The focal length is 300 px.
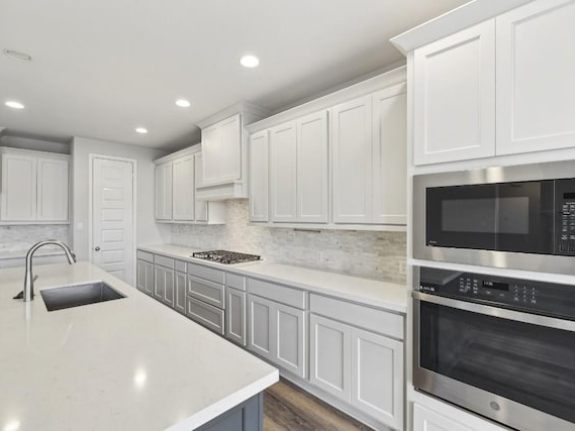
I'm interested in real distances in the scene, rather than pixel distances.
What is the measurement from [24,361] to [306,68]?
8.15 ft

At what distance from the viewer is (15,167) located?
4.14 m

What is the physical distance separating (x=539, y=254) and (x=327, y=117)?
1.72 m

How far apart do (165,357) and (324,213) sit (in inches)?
68.1

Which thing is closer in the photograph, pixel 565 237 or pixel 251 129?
pixel 565 237

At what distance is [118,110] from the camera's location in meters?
3.31

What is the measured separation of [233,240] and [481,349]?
311 centimetres

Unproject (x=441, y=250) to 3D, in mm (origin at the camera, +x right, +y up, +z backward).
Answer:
(783, -181, -1552)

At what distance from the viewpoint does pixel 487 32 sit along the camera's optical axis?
4.63 feet

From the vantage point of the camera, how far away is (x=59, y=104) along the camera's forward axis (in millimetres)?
3125

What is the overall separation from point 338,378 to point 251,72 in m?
2.46

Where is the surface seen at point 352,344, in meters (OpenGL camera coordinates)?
(0.43, -0.86, -2.00)

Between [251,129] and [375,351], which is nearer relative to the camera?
[375,351]

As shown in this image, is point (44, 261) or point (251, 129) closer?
point (251, 129)

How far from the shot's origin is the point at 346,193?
2372 mm

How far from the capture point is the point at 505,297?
54.0 inches

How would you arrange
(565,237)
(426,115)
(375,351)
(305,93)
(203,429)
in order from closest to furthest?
(203,429)
(565,237)
(426,115)
(375,351)
(305,93)

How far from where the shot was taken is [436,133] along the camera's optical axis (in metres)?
1.57

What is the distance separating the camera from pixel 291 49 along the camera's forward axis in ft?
7.09

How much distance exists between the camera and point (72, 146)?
4.45 m

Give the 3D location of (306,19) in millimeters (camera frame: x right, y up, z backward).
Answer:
(116, 1201, -1832)

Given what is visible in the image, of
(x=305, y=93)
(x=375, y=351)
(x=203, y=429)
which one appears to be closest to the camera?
(x=203, y=429)

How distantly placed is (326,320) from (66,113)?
369 cm
